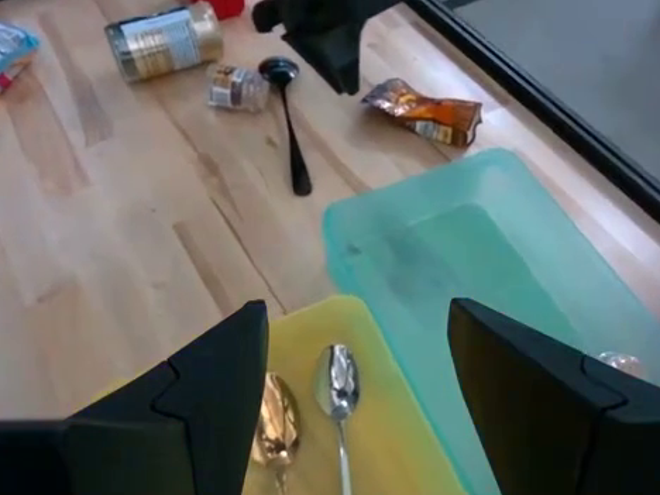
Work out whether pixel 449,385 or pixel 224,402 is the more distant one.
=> pixel 449,385
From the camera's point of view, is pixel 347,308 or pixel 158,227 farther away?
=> pixel 158,227
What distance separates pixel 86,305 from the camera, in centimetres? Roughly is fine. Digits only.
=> 37
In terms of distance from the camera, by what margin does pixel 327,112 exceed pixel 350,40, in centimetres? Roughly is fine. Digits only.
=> 9
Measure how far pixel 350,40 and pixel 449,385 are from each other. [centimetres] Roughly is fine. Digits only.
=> 31
